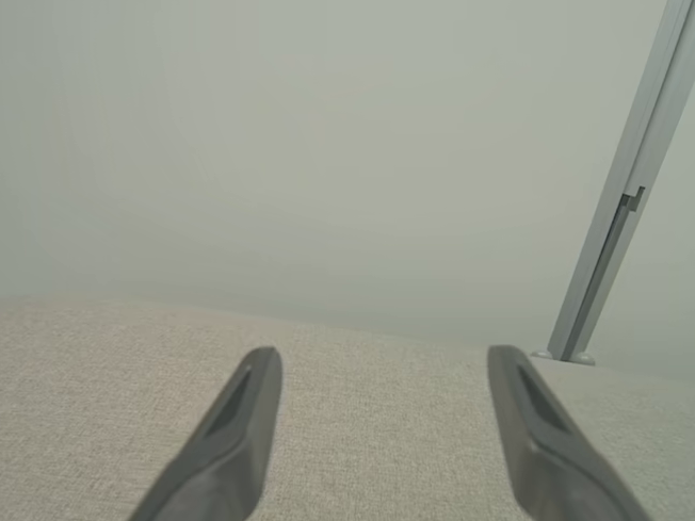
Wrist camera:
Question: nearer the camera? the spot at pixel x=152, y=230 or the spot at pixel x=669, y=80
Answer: spot at pixel x=669, y=80

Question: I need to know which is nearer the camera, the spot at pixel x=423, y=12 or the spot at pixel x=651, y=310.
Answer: spot at pixel x=423, y=12

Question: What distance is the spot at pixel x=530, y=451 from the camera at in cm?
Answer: 7.5

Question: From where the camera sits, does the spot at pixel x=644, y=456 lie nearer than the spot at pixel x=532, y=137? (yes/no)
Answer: Yes

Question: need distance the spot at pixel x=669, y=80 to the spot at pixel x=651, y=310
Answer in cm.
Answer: 32.9

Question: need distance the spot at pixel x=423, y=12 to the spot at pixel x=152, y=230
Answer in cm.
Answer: 44.7

